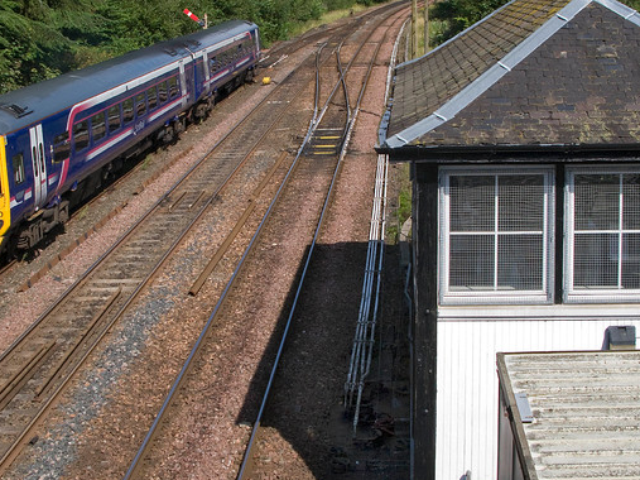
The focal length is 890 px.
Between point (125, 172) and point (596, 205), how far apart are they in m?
16.2

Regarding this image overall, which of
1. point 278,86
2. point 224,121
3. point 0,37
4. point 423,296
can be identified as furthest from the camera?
point 278,86

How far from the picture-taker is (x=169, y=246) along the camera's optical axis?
16.9 m

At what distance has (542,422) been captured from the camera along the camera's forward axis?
6.16 metres

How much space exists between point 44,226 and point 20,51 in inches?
337

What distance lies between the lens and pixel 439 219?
26.9 feet

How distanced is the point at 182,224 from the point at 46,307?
4.44 meters

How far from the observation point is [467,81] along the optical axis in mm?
9327

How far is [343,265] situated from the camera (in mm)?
16063

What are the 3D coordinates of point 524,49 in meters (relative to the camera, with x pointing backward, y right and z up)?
(-8.73, 2.01, 1.87)

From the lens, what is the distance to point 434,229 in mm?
8151

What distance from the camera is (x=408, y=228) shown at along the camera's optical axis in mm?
17619

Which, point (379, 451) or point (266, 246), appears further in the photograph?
point (266, 246)

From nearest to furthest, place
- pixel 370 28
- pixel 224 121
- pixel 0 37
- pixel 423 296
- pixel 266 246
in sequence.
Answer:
1. pixel 423 296
2. pixel 266 246
3. pixel 0 37
4. pixel 224 121
5. pixel 370 28

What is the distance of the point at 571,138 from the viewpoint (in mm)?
7853

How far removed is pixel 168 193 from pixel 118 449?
34.9 feet

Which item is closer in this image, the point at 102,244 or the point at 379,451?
the point at 379,451

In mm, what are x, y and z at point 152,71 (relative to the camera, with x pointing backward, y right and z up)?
(-22439, -4225, 4243)

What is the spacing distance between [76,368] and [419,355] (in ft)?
18.8

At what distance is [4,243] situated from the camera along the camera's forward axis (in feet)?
52.0

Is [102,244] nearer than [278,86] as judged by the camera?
Yes

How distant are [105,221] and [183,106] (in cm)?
756

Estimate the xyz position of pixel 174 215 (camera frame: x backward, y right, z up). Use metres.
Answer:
(-18.89, -3.07, 0.52)
